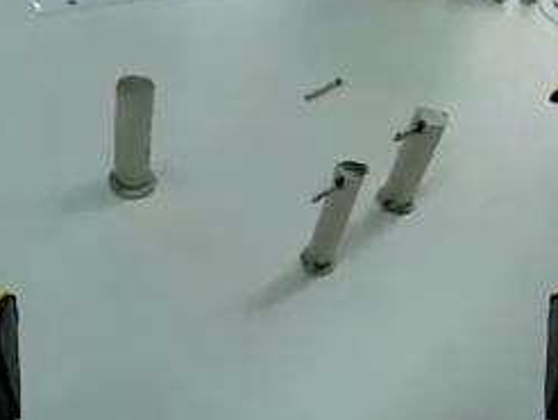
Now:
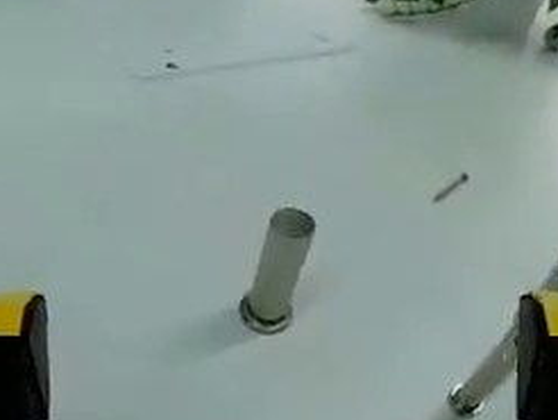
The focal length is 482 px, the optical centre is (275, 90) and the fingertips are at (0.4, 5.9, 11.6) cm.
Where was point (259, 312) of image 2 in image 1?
[124, 180]
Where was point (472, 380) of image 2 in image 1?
[316, 236]
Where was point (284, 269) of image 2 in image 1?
[136, 135]
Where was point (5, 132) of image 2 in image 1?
out of view
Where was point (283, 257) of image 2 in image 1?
[134, 120]
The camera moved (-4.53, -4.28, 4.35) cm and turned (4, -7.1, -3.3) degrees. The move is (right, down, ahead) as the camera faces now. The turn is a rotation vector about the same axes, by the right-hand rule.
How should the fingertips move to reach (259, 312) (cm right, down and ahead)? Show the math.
In image 1: (124, 180)
Lens distortion: too large to triangulate
Estimated depth ≈ 21.2 cm
Right of the camera ≈ -0.7 cm
Down from the camera ≈ 10.5 cm
From the fingertips = (right, down, depth) - fingertips = (-0.7, 10.5, 21.2) - (0.4, 5.9, 11.6) = (-1.1, 4.6, 9.6) cm
Between the fingers? no
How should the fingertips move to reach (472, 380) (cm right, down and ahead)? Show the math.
In image 1: (316, 236)
Lens distortion: too large to triangulate
Estimated depth ≈ 17.4 cm
Right of the camera ≈ 8.8 cm
Down from the camera ≈ 13.0 cm
From the fingertips = (right, down, depth) - fingertips = (8.8, 13.0, 17.4) - (0.4, 5.9, 11.6) = (8.4, 7.1, 5.8) cm
Between the fingers? no
